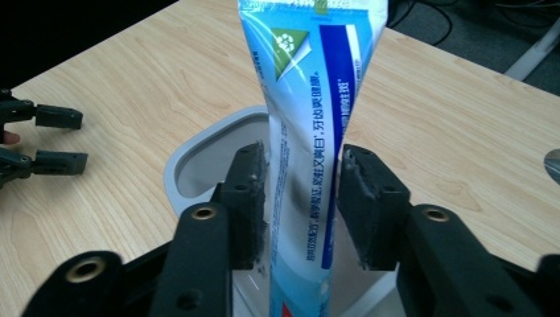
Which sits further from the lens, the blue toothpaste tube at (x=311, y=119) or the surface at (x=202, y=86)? the surface at (x=202, y=86)
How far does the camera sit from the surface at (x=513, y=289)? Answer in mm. roughly 50 mm
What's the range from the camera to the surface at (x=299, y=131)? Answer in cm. roughly 8.5 cm
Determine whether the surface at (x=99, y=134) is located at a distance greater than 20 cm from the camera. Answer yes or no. yes
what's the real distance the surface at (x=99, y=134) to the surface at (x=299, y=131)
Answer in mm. roughly 310 mm
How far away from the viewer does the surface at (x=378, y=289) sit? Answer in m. roughly 0.099 m
